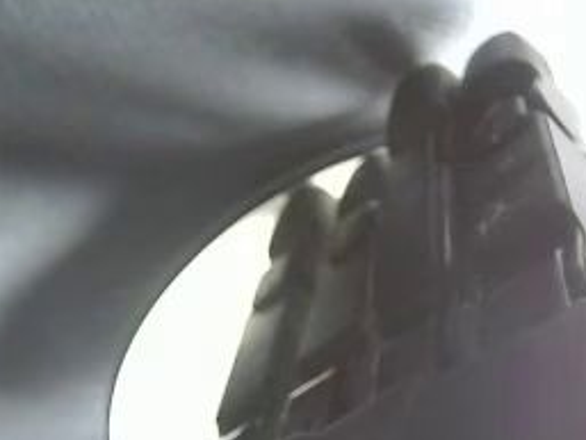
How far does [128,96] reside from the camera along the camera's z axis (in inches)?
6.20

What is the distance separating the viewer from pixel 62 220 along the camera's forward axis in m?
0.187

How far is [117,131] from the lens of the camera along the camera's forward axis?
166 mm

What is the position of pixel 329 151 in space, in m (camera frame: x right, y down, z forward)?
(0.010, -0.018, 0.207)

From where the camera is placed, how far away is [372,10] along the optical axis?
0.542ft

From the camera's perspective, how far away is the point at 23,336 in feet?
0.767

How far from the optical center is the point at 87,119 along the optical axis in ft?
0.519

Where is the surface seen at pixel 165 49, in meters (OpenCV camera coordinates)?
(-0.025, -0.033, 0.150)

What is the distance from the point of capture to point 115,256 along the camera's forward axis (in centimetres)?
21.1

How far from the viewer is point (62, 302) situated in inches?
8.82

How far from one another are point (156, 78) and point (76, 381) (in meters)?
0.167

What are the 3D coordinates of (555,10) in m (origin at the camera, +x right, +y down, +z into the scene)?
(0.063, -0.050, 0.192)

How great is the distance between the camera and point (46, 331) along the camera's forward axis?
23.6 centimetres
